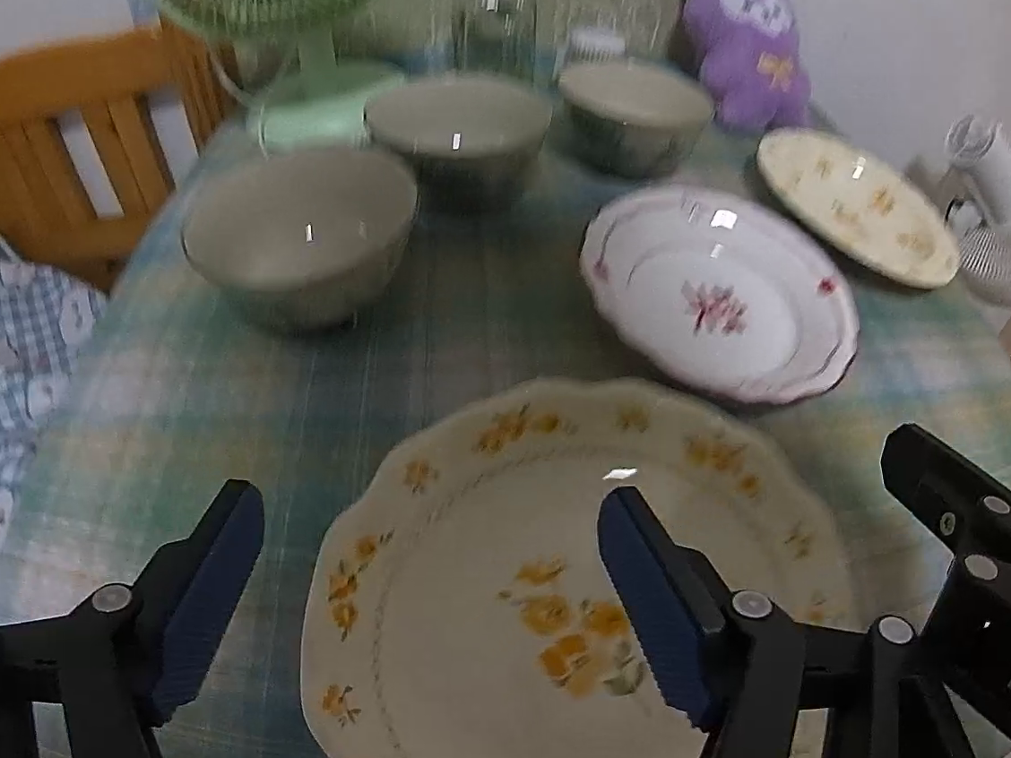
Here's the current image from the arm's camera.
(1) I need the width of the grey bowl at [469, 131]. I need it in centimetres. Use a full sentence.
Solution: The width across the grey bowl at [469, 131] works out to 10.2 cm.
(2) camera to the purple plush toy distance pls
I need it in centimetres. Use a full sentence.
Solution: Judging by eye, the purple plush toy is 42.1 cm from the camera.
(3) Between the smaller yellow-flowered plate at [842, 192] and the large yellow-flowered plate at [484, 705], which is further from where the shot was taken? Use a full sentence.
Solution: Between the large yellow-flowered plate at [484, 705] and the smaller yellow-flowered plate at [842, 192], the object deeper in the scene is the smaller yellow-flowered plate.
